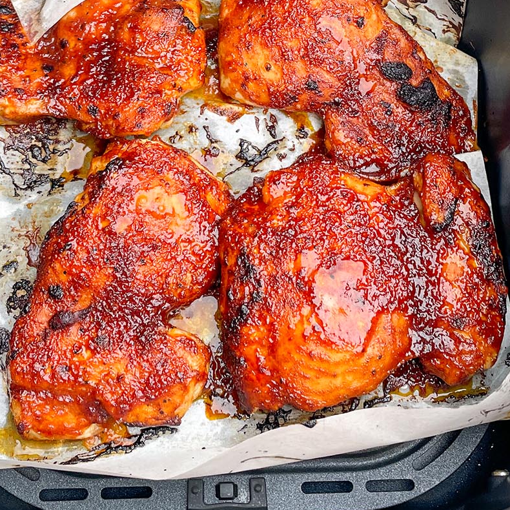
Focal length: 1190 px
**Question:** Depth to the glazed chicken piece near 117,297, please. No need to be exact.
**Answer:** 17 in.

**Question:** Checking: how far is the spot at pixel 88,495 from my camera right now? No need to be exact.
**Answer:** 17 in.

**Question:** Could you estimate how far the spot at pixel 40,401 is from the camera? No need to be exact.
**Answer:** 17 in.

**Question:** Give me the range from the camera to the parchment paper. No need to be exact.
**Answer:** 19 in.

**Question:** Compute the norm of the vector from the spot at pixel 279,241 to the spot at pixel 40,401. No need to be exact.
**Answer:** 4 in.

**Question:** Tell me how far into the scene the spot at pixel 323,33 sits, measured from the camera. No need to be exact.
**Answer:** 18 in.

